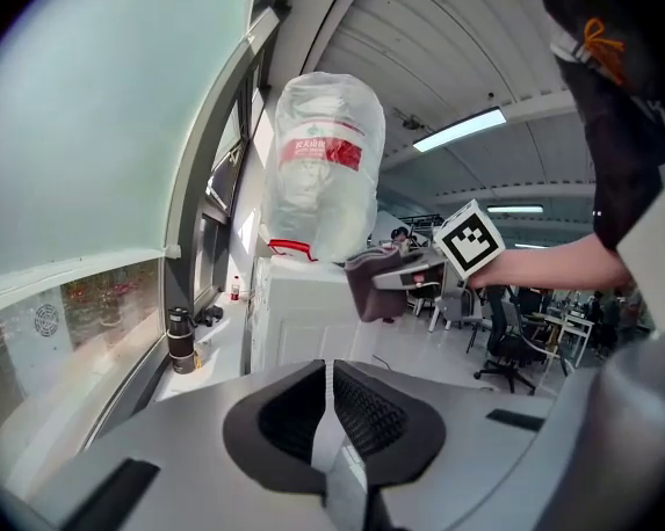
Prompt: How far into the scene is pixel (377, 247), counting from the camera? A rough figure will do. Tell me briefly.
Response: 28cm or so.

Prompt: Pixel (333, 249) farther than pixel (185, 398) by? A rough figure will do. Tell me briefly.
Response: Roughly 34cm farther from the camera.

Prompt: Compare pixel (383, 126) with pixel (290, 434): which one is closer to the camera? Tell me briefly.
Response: Pixel (290, 434) is the nearer one.

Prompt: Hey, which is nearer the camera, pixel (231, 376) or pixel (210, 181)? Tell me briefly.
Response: Pixel (231, 376) is nearer.

